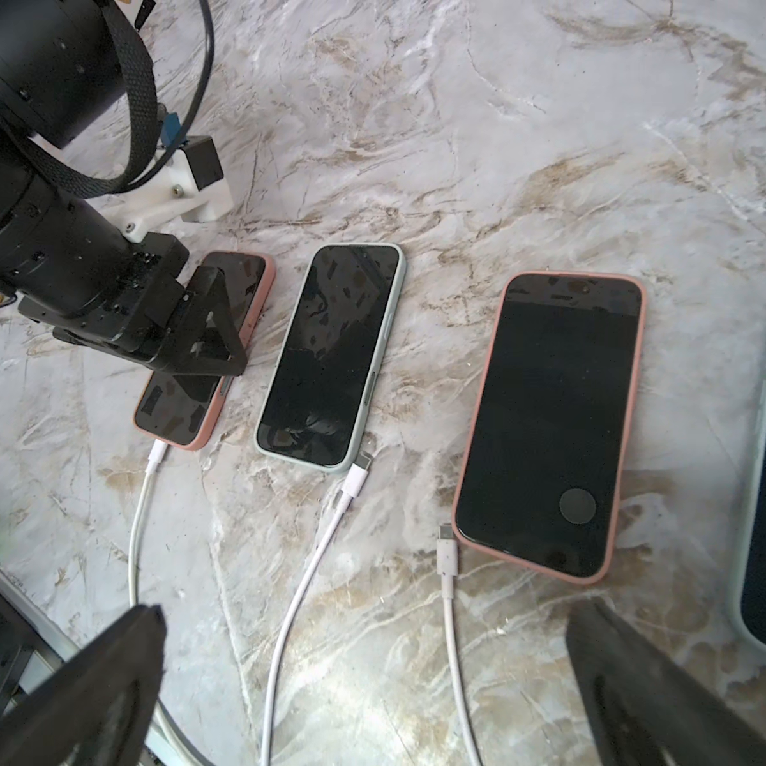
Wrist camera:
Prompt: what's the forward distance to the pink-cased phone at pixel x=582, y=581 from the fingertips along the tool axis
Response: 7.4 centimetres

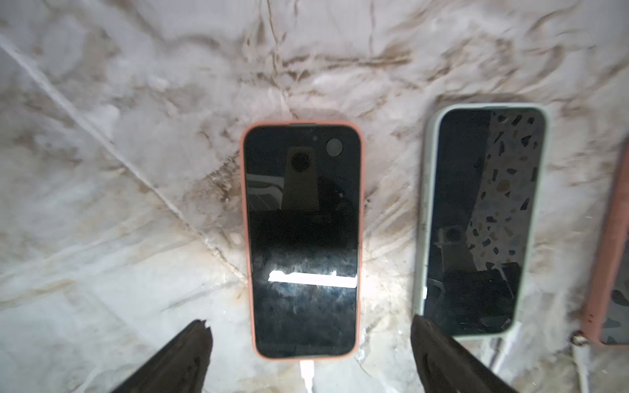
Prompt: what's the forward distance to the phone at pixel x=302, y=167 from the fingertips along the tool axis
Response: 6.3 centimetres

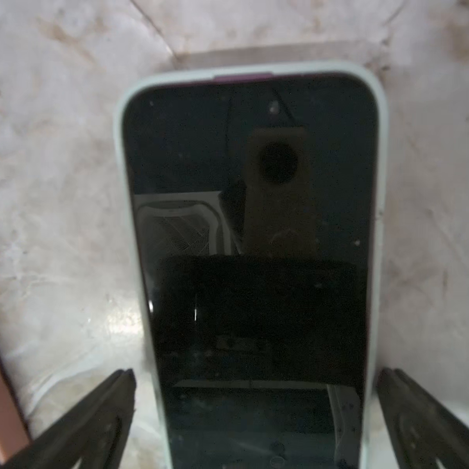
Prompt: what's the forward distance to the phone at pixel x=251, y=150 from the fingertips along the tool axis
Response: 1.2 centimetres

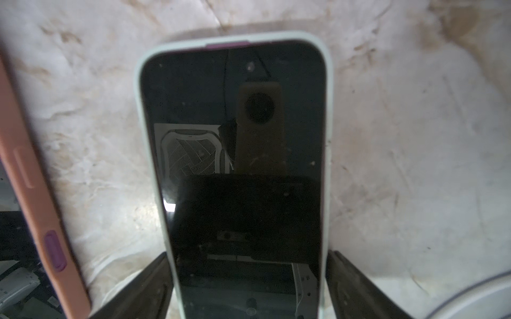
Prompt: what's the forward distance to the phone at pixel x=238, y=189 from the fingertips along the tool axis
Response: 0.6 centimetres

